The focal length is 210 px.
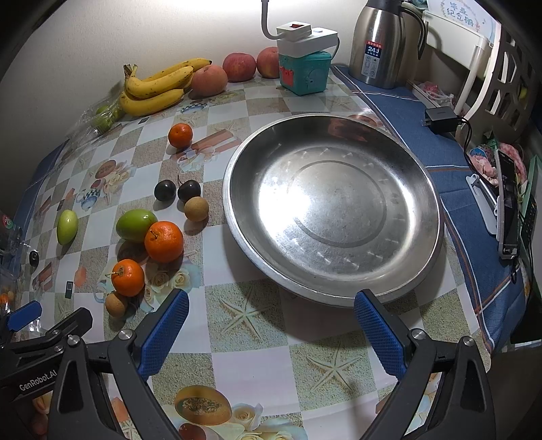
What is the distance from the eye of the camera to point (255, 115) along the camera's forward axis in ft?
0.95

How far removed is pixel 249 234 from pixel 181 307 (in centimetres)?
9.2

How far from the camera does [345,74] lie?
0.38 m

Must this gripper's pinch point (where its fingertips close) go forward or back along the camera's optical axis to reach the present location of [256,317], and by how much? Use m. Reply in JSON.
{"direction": "forward", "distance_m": 0.038}

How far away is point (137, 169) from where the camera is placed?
0.848 feet

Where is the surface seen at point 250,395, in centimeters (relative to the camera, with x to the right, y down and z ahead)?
(-1.6, 13.6, 13.4)

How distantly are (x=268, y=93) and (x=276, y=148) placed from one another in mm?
181

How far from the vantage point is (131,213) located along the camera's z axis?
0.18 meters

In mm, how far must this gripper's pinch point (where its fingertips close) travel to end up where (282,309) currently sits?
51

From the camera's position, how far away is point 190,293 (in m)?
0.18

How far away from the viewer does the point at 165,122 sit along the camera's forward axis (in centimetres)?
30.5

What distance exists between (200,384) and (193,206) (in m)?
0.17

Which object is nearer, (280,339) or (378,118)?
(280,339)

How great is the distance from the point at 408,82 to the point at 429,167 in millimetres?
429

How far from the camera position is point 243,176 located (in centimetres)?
21.0

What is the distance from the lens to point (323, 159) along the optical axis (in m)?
0.24

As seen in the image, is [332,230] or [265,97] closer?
[332,230]

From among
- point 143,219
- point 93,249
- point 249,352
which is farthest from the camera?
point 93,249

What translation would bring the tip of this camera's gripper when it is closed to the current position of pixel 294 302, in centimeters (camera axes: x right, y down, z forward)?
(2.0, 2.4, 4.3)

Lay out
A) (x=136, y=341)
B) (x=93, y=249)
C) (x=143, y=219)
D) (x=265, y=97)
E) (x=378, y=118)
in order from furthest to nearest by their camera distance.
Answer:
1. (x=265, y=97)
2. (x=378, y=118)
3. (x=93, y=249)
4. (x=143, y=219)
5. (x=136, y=341)

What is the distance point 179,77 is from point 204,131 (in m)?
0.18

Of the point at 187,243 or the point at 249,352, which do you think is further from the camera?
the point at 187,243

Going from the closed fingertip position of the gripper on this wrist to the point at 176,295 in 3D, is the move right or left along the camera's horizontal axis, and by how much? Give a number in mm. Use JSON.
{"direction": "left", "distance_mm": 50}

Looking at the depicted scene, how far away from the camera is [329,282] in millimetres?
171

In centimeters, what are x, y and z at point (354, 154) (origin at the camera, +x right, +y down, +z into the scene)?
(11.2, -10.3, 24.5)

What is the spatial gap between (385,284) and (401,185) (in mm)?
136

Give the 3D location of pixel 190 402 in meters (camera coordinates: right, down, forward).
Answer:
(-0.070, 0.150, 0.128)
